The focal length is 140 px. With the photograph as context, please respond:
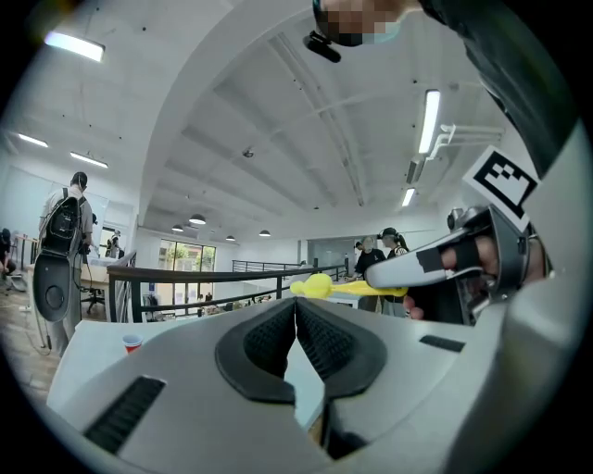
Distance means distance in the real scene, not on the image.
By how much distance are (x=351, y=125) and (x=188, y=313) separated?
9827 mm

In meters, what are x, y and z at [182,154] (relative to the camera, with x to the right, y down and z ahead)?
(-2.883, -2.001, 2.721)

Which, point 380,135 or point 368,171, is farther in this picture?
point 368,171

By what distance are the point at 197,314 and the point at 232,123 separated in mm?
8493

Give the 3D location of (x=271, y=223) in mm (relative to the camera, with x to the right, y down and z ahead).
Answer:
(-1224, -431, 7254)

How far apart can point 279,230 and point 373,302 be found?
5858mm

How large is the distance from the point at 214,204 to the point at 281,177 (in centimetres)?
319.9

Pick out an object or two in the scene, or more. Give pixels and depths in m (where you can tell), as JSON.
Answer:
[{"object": "brush", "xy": [321, 286], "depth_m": 0.166}, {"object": "red cup", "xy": [133, 343]}]

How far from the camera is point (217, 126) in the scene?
2.203 m

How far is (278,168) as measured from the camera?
12.478 feet

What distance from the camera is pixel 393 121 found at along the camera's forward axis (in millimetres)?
1770

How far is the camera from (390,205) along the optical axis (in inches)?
193.55

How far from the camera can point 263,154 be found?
318.9 cm

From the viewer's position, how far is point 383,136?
2.176 m

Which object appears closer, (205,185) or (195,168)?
(195,168)

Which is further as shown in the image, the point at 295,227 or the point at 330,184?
the point at 295,227

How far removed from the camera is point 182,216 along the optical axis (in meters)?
5.660

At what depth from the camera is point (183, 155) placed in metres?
2.796
